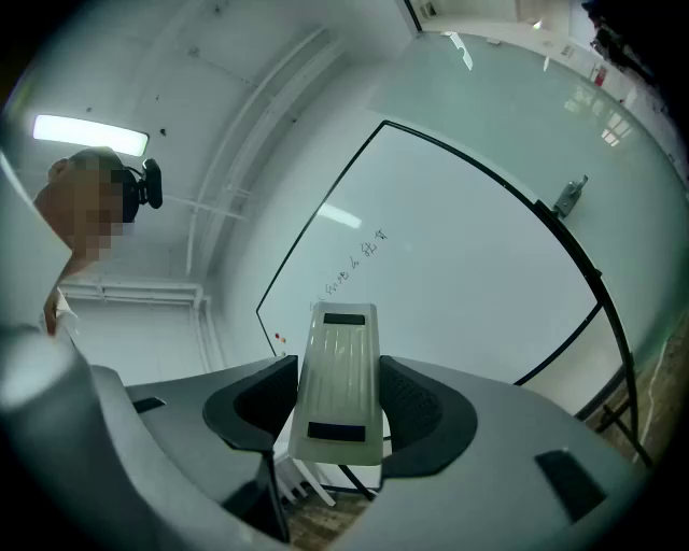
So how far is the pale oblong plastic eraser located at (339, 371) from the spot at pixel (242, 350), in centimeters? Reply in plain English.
The spot at pixel (242, 350) lies at a distance from the pale oblong plastic eraser located at (339, 371) of about 221.5 cm.

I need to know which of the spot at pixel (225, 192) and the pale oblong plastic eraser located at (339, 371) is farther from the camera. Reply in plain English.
Given the spot at pixel (225, 192) and the pale oblong plastic eraser located at (339, 371), the farther one from the lens is the spot at pixel (225, 192).

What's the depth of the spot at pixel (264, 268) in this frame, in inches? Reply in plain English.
From the viewpoint of this photo, the spot at pixel (264, 268) is 59.1 in away.

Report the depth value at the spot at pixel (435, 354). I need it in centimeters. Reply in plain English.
The estimated depth of the spot at pixel (435, 354) from the camera is 37.8 cm.

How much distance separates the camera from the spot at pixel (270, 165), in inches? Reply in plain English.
The camera sees the spot at pixel (270, 165) at a depth of 65.2 in.

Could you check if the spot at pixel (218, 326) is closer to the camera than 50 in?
Nope.

